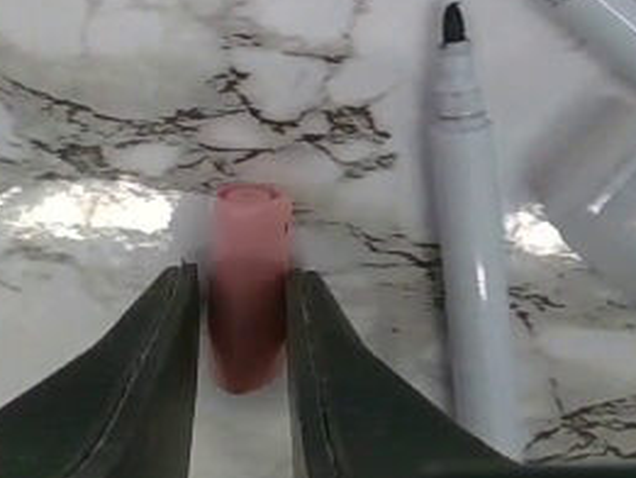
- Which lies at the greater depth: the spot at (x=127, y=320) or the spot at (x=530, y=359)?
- The spot at (x=530, y=359).
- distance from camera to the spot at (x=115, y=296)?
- 16 cm.
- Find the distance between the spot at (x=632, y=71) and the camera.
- 13 cm.
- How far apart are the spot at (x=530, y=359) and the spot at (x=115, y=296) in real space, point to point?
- 7 cm.
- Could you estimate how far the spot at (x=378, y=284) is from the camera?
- 15 cm.
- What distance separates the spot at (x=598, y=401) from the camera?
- 16 cm.
